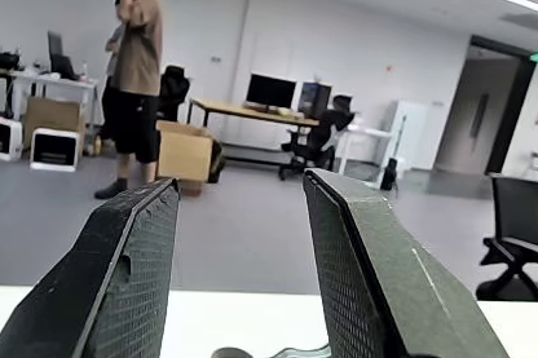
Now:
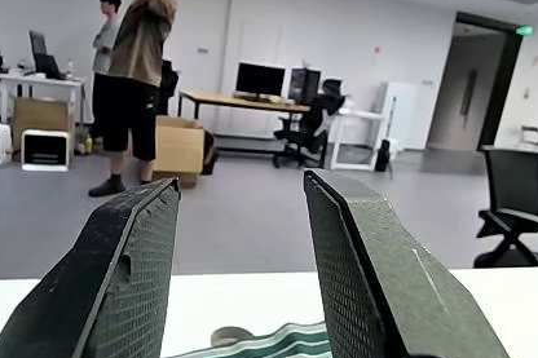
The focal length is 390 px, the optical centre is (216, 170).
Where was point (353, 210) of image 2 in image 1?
on the gripper
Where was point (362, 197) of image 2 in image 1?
on the gripper
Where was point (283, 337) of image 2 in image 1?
out of view
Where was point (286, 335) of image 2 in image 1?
out of view
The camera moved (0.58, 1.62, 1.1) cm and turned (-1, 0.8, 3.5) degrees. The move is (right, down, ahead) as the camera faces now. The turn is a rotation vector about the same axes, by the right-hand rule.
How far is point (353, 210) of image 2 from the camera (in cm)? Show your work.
Same point in image 1: it moves with the camera, so can't triangulate
Estimated depth ~ 7.0 cm
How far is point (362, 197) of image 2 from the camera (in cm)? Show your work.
Same point in image 1: it moves with the camera, so can't triangulate
Estimated depth ~ 7.4 cm
